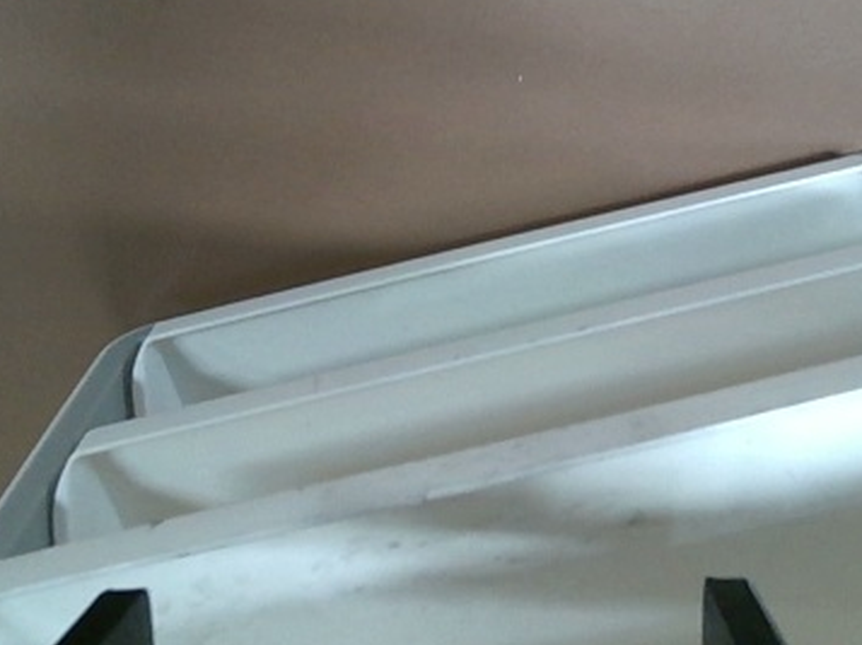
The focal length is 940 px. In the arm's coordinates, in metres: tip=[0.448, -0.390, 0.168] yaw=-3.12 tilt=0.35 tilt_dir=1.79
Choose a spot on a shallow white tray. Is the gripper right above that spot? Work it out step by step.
Shallow white tray: pixel (814, 208)
Spot straight below the gripper: (431, 515)
Offset right in the image ≈ 0.127 m
Offset up in the image ≈ 0.006 m
Image right, in the arm's axes = (cos(yaw), sin(yaw)) = (cos(-3.12), sin(-3.12)) = (-1.000, -0.022)
Image up, in the arm's axes = (-sin(yaw), cos(yaw)) = (0.022, -1.000)
Move = offset right · image right + offset up · image up = 0.127 · (-1.000, -0.022) + 0.006 · (0.022, -1.000) = (-0.127, -0.009) m
New position = tip + move = (0.448, -0.390) + (-0.127, -0.009) = (0.321, -0.399) m
Length of the move = √((-0.127)² + (-0.009)²) = 0.127 m
Lined up (within 0.02 m)? 0.127 ≥ 0.02, so no
